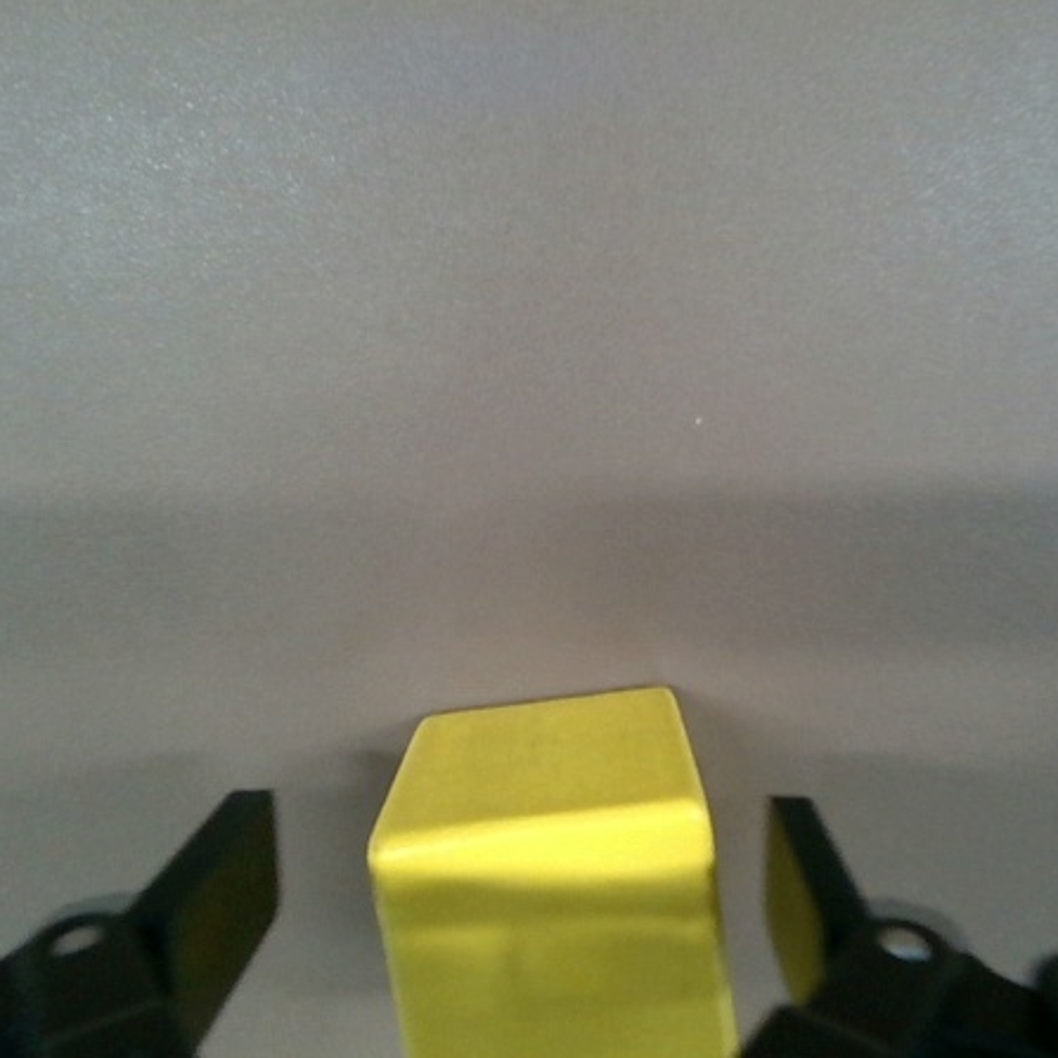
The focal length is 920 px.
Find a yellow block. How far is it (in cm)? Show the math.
Position in the image: (540, 846)
Edges: (380, 908), (713, 869)
Apparent size = √((713 − 380)² + (908 − 869)²) = 335 px
True size ≈ 4.9 cm
Depth = focal length × true size / apparent size = 920 × 4.9 / 335 = 13.5 cm
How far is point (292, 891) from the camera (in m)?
0.183
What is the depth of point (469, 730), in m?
0.170
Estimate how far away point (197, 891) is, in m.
0.121
